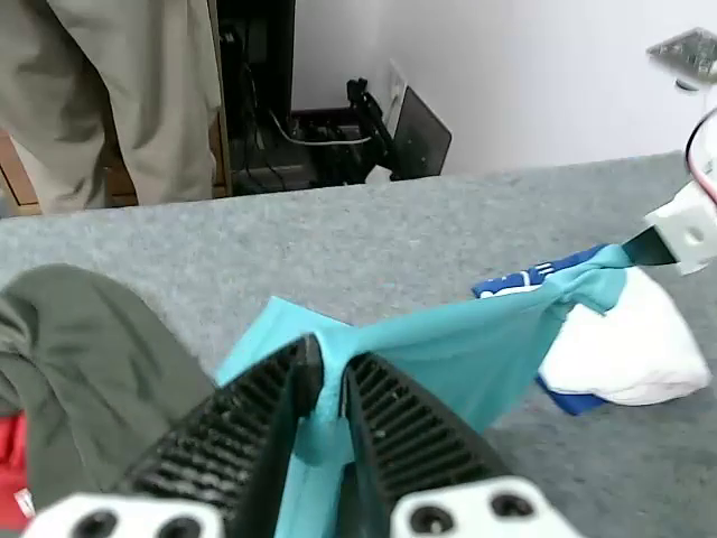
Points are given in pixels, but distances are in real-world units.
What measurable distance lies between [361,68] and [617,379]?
1409mm

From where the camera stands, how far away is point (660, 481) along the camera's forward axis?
0.409 m

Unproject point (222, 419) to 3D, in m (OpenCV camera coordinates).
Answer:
(-0.023, 0.030, 0.096)

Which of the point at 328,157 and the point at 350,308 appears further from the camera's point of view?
the point at 328,157

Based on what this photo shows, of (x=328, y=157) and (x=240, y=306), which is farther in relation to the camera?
(x=328, y=157)

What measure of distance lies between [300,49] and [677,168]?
1.137 metres

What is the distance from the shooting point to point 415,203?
2.217ft

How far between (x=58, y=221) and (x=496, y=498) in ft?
2.219

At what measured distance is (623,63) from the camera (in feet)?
2.623

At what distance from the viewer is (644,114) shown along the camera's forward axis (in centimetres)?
78.8

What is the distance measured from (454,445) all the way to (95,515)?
5.7cm

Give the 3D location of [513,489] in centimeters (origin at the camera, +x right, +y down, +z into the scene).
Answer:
(2.5, 3.4, 7.6)

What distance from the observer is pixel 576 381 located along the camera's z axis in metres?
0.429

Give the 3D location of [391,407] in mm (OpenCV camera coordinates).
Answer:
(9, 28, 100)

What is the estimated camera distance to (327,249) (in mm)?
610

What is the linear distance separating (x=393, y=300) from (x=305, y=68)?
123.6 centimetres

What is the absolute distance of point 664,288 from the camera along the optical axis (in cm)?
58.3

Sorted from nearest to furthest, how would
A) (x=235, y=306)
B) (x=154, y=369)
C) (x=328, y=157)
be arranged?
(x=154, y=369)
(x=235, y=306)
(x=328, y=157)

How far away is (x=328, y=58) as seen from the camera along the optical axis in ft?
5.195

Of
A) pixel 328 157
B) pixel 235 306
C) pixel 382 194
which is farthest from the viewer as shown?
pixel 328 157

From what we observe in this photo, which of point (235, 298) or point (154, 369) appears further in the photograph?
point (235, 298)

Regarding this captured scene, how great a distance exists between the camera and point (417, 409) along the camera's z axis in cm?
9.9

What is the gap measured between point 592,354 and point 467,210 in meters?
0.268
